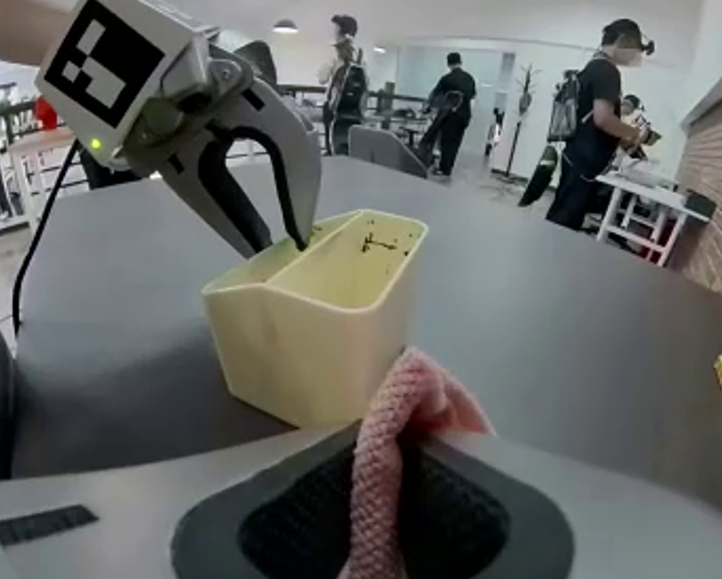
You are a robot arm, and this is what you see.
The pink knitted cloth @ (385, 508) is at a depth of 2.6 inches.
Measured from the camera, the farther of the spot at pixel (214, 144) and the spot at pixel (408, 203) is the spot at pixel (408, 203).
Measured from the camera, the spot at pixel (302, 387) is 7.1 inches away.
